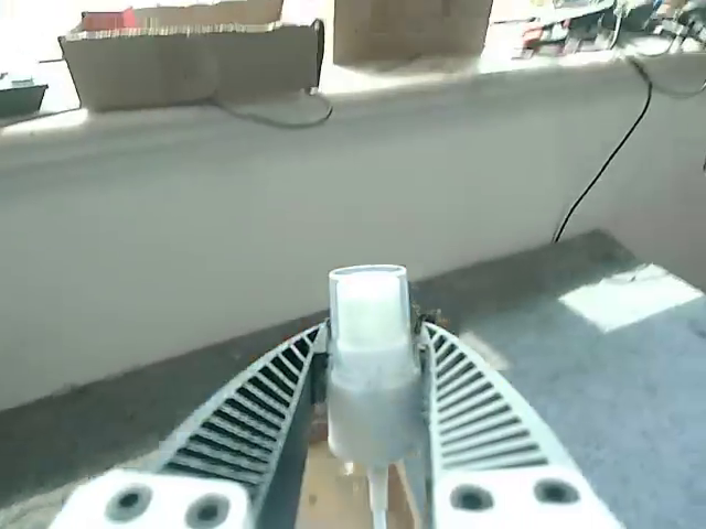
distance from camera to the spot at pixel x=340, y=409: 12.7 cm.
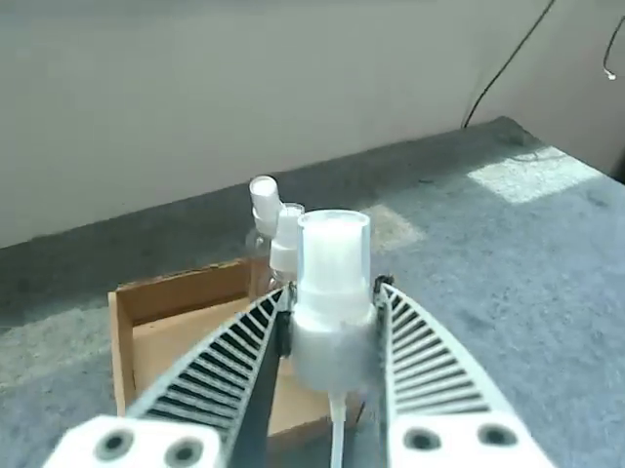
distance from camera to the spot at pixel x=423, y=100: 61.8 cm.
